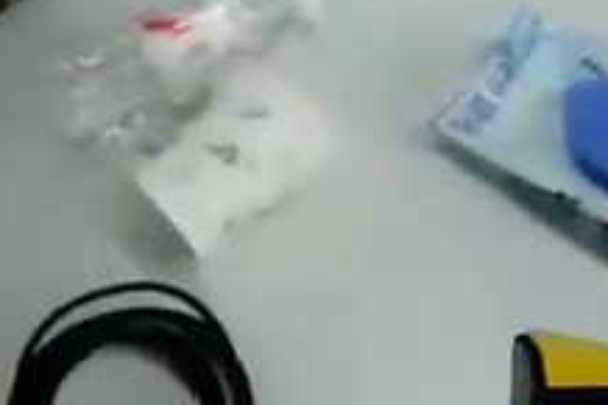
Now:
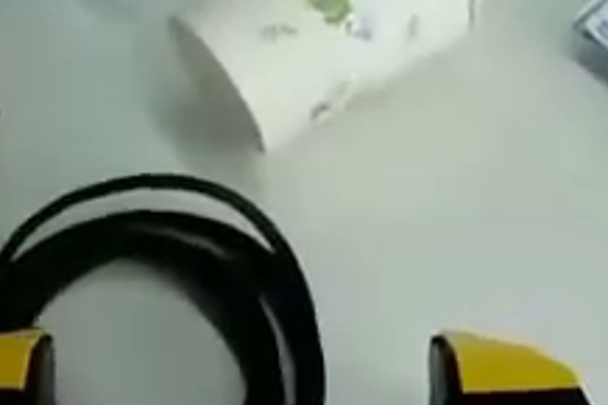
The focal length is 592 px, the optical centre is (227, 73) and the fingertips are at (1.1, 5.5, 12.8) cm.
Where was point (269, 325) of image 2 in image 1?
[214, 372]
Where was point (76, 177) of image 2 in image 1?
[67, 292]
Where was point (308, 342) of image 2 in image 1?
[238, 374]
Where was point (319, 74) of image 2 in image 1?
[223, 201]
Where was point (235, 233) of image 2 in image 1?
[180, 314]
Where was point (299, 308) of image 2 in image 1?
[226, 356]
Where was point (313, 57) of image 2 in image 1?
[218, 190]
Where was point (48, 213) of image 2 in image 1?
[52, 321]
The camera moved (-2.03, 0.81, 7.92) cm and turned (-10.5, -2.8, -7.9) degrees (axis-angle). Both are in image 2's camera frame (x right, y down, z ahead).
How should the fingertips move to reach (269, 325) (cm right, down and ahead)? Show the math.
Match in image 1: (214, 372)
Lens distortion: too large to triangulate
Depth by eye ≈ 14.5 cm
Right of the camera ≈ 1.1 cm
Down from the camera ≈ 6.6 cm
Offset = (right, down, depth) - fingertips = (1.1, 6.6, 14.5) - (1.1, 5.5, 12.8) = (0.0, 1.1, 1.7) cm
Would the fingertips close on that exact spot? no
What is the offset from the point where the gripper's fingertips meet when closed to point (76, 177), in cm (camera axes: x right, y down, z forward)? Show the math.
Match in image 1: (67, 292)
Lens distortion: too large to triangulate
Depth by eye ≈ 20.1 cm
Right of the camera ≈ -5.3 cm
Down from the camera ≈ 3.6 cm
Offset = (right, down, depth) - fingertips = (-5.3, 3.6, 20.1) - (1.1, 5.5, 12.8) = (-6.4, -1.9, 7.3) cm
Would the fingertips close on that exact spot? no
